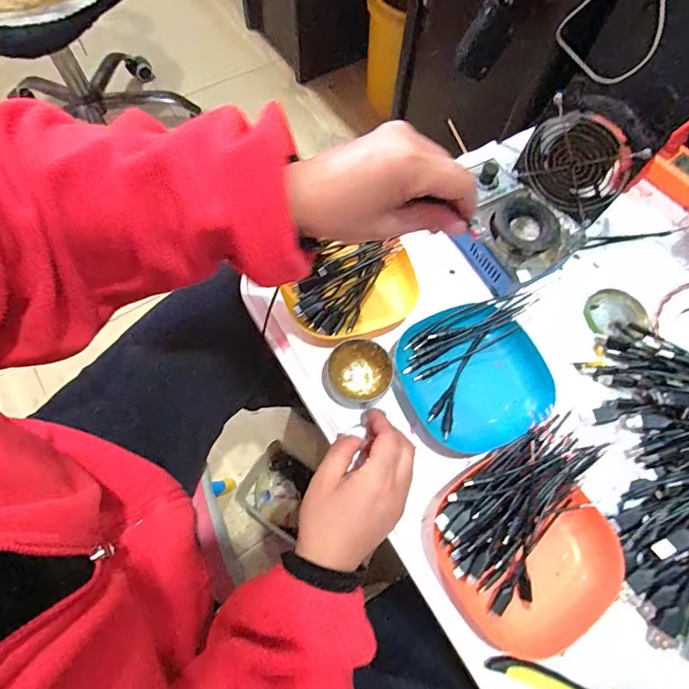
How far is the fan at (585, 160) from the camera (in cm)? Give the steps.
Opposite edges: (623, 101), (547, 204)
True size ≈ 14.5 cm
Apparent size = √((623 - 547)² + (204 - 101)²) = 128 px
Focal length ≈ 440 px
Distance = focal length · true size / apparent size = 440 · 14.5 / 128 = 49.8 cm
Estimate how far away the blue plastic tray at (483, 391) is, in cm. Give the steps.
Opposite edges: (438, 312), (509, 443)
True size ≈ 14.6 cm
Apparent size = √((509 - 438)² + (443 - 312)²) = 149 px
Distance = focal length · true size / apparent size = 440 · 14.6 / 149 = 43.1 cm
